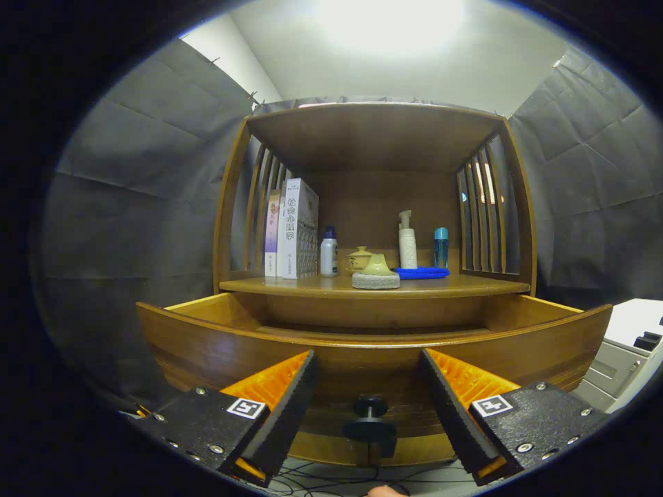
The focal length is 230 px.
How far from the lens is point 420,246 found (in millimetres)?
590

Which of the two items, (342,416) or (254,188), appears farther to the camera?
(254,188)

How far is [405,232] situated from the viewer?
20.58 inches

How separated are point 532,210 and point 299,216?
16.75 inches

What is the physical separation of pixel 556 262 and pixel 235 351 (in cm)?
112.8

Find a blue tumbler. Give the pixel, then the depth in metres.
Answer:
[440, 246], 0.492 metres

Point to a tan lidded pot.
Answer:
[361, 259]

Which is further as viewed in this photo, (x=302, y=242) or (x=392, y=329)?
(x=302, y=242)

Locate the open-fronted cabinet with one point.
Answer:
[376, 132]

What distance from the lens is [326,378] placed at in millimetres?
133

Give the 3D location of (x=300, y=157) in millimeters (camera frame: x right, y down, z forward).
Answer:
(-89, -269, 543)

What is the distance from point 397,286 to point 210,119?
49.24 inches

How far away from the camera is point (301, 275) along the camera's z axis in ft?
1.51

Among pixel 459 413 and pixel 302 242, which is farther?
pixel 302 242

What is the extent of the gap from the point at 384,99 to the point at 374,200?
49.91 inches

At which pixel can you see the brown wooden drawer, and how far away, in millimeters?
[376,345], 130 millimeters

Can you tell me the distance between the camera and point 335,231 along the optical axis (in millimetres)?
630

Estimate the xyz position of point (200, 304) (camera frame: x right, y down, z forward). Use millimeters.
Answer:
(-177, 81, 254)

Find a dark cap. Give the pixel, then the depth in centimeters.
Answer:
(330, 232), 50.9 centimeters

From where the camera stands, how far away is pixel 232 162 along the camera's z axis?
13.68 inches

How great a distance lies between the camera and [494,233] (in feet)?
1.24

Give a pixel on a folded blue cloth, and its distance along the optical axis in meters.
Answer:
[421, 272], 0.436 meters

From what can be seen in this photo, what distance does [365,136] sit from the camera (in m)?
0.43
